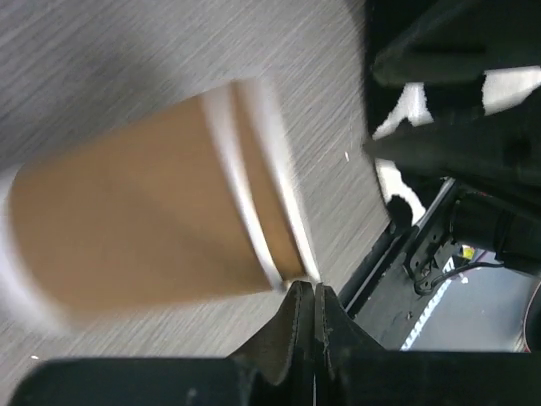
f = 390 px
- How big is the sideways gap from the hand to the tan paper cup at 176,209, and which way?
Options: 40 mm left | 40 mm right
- 40 mm left
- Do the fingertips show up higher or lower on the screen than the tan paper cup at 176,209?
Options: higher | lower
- lower
